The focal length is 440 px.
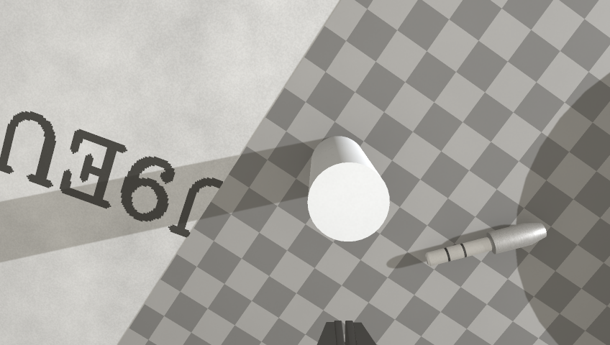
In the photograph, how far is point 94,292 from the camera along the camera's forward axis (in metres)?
0.22

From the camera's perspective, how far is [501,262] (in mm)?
210

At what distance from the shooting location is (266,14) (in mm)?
192

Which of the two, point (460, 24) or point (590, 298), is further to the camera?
point (590, 298)

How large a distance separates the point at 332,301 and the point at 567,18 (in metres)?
0.16

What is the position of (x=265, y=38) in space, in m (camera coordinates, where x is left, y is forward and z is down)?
(0.017, 0.194, -0.058)

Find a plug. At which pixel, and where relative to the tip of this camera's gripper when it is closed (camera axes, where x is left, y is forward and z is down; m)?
[490,243], offset (-0.072, 0.061, -0.018)

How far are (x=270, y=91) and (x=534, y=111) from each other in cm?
11.7

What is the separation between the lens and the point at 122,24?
0.19 meters

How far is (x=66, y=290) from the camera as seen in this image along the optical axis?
21.9 cm

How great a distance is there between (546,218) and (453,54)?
87mm

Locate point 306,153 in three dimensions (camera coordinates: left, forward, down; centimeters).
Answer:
(-0.1, 20.2, -0.9)

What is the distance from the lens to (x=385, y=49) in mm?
193

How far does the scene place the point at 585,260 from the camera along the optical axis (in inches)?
8.21

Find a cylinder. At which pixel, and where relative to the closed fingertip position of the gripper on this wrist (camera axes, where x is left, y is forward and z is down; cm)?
(345, 191), offset (0.0, -0.5, -4.4)

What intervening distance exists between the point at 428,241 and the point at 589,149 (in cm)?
8.2

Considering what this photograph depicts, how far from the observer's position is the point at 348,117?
0.20 meters

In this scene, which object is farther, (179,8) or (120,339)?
(120,339)
